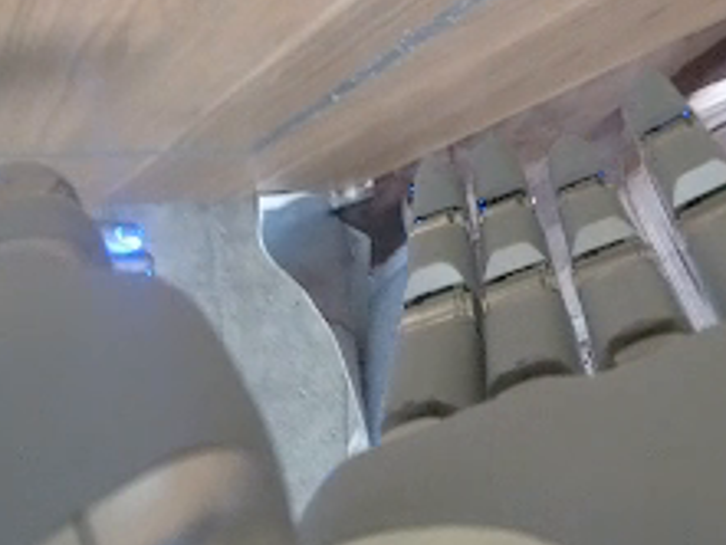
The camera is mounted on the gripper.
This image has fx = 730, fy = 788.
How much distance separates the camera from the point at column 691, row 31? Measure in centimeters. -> About 57.1 cm
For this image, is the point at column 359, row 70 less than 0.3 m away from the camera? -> Nope
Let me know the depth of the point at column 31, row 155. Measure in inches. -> About 24.5 in
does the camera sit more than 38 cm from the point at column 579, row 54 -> Yep
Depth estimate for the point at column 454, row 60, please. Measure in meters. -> About 0.558 m
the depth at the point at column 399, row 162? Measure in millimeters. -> About 901 mm
